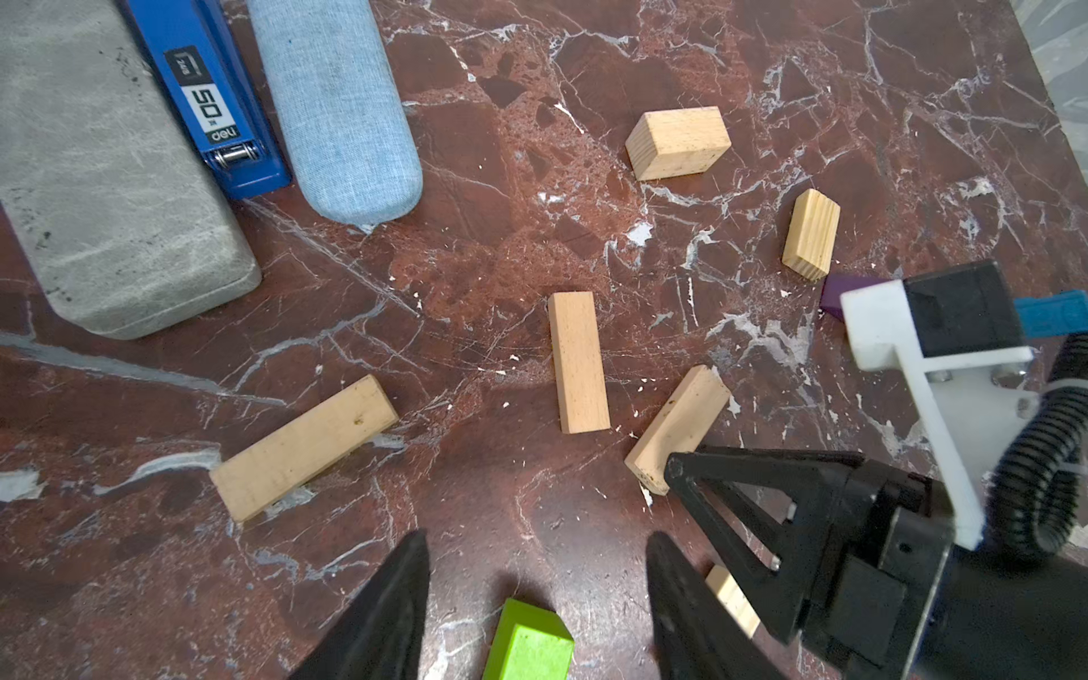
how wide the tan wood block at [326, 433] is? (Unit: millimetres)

roughly 26 mm

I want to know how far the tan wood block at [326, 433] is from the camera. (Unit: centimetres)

The depth is 18.0 cm.

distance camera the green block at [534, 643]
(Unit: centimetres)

The camera is 16.9 cm from the green block at [534, 643].

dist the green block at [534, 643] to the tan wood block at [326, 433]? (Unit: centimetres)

It's about 13.0 cm.

